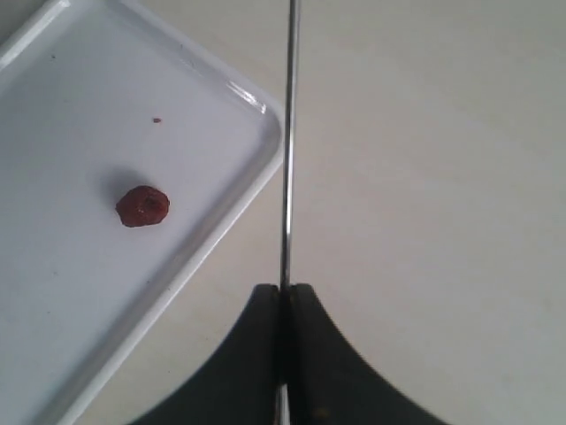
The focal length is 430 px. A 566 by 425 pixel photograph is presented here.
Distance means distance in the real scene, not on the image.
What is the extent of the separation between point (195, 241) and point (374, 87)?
0.145 meters

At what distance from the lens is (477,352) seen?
0.235 meters

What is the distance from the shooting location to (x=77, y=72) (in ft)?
0.946

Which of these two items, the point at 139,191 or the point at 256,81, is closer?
the point at 139,191

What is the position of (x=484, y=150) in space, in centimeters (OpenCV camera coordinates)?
(12.0, -2.7, 26.0)

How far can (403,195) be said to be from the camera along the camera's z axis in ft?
0.843

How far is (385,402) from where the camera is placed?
0.219 ft

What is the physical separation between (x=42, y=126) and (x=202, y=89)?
10.5 cm

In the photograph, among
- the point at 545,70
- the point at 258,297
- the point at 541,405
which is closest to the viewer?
the point at 258,297

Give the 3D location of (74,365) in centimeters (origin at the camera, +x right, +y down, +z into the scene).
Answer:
(-11.6, 9.5, 24.7)

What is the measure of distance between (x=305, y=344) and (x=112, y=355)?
19.7cm

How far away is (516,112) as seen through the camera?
0.265m

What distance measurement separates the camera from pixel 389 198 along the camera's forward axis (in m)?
0.257

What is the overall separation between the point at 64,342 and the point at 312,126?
0.630ft

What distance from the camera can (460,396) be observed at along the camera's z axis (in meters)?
0.230

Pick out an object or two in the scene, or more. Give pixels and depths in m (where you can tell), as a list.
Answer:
- date [142,204]: 0.242 m
- skewer [290,141]

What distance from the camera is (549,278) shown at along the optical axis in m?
0.241

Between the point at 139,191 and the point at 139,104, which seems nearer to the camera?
the point at 139,191
